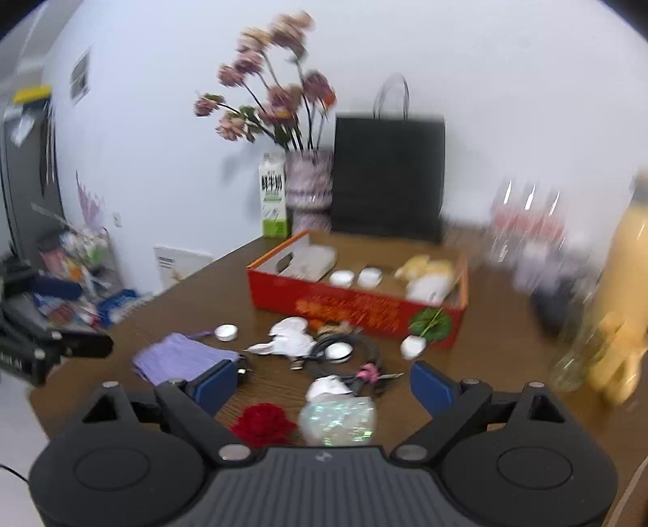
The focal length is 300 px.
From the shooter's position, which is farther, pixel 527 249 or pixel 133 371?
pixel 527 249

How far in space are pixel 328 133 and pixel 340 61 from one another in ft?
0.69

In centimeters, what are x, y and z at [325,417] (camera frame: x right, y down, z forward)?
(0.0, 10.8, 24.6)

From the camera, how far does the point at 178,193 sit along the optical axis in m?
1.08

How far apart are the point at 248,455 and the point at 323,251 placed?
56.6 centimetres

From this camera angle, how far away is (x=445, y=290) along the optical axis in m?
0.47

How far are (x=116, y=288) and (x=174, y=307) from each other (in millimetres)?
1536

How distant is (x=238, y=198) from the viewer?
957mm

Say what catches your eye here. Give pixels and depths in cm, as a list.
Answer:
- red flower (263, 424): 25.9 cm
- red cardboard box (352, 304): 41.4 cm
- shiny iridescent bag (338, 418): 24.0 cm
- purple cloth pouch (182, 359): 37.2 cm

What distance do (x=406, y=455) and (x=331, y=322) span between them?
391 mm

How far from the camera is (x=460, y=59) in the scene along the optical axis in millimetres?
488

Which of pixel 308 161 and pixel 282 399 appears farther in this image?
pixel 308 161

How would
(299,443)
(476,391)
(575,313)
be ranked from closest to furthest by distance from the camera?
(476,391)
(299,443)
(575,313)

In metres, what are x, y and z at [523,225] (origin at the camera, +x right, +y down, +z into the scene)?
(0.452, -0.154, 0.565)

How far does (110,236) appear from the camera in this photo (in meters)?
1.49

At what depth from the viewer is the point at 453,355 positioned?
1.255ft

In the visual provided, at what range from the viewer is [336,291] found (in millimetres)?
413

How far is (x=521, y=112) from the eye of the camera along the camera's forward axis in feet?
1.59
